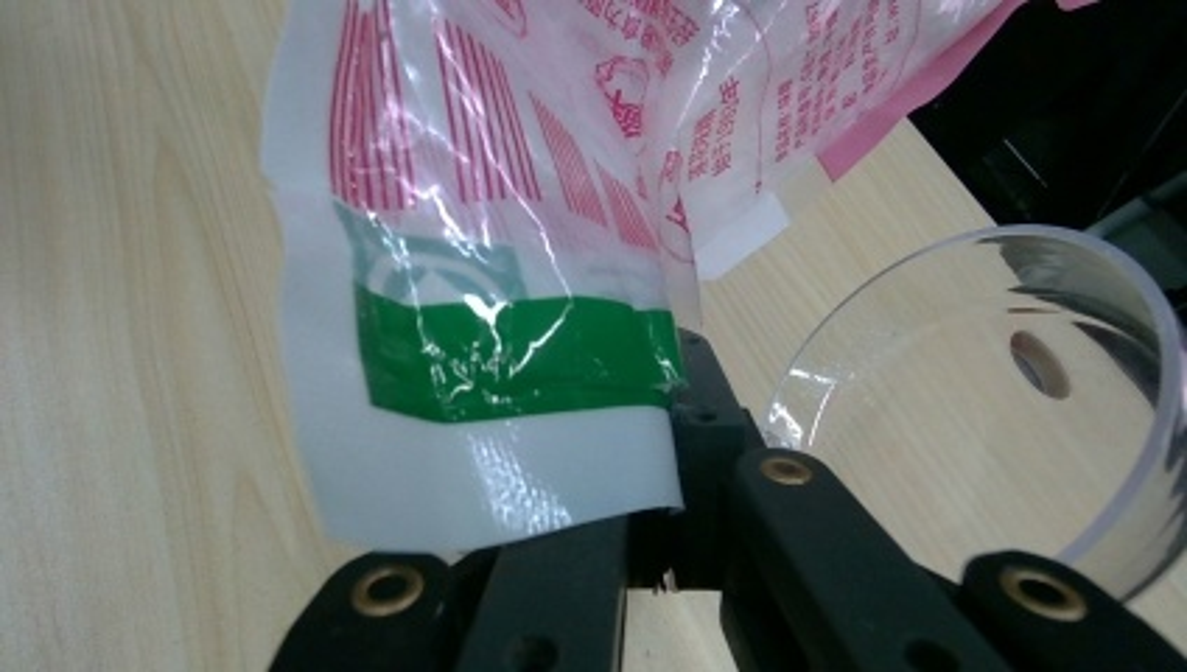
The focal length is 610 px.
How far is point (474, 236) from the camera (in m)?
0.07
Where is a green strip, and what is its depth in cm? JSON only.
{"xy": [561, 354], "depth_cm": 7.4}
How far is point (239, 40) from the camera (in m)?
0.29
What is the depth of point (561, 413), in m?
0.07
